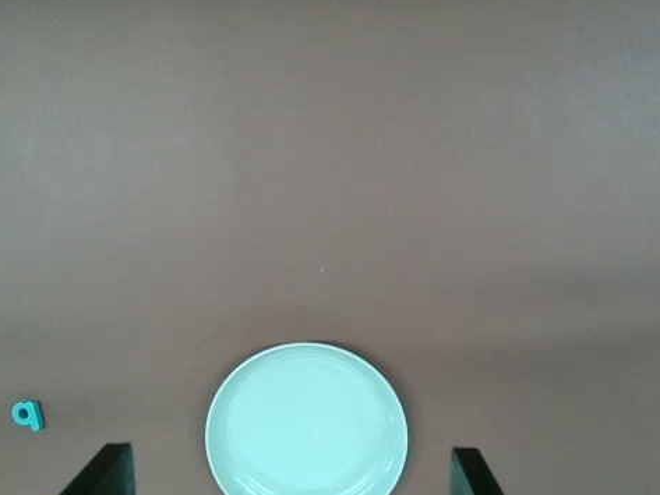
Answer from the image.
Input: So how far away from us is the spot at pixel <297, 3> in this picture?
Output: 50.5 centimetres
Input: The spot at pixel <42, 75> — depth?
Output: 51.8 centimetres
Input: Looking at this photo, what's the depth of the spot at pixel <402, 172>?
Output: 51.8 centimetres
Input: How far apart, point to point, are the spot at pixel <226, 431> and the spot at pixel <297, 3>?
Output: 42.1 centimetres
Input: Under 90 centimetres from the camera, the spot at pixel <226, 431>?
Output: Yes
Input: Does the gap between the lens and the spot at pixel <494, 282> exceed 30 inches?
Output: No
